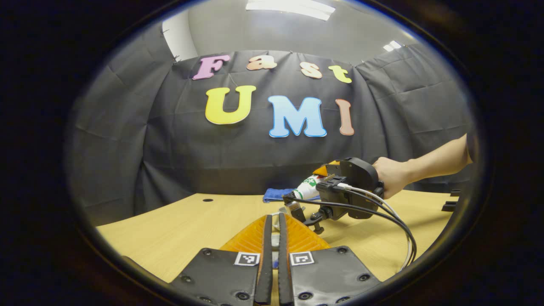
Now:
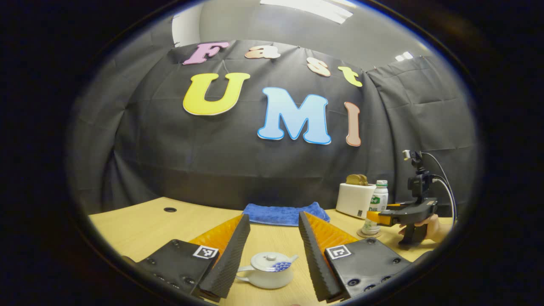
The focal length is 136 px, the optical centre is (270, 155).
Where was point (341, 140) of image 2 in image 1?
[336, 131]
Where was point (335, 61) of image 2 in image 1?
[325, 61]
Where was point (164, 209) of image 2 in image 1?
[202, 200]
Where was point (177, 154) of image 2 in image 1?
[208, 156]
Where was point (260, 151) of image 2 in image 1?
[273, 147]
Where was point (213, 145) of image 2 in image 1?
[236, 146]
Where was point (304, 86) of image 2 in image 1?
[301, 90]
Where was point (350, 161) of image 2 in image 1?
[346, 147]
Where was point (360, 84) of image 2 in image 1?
[350, 80]
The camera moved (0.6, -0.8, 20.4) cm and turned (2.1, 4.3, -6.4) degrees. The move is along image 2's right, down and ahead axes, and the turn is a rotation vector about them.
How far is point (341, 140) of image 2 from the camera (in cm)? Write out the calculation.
Same point in image 1: (336, 131)
Lens distortion: too large to triangulate
Depth ≈ 67.7 cm
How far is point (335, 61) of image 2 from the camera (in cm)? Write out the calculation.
Same point in image 1: (325, 61)
Lens distortion: too large to triangulate
Depth ≈ 78.4 cm
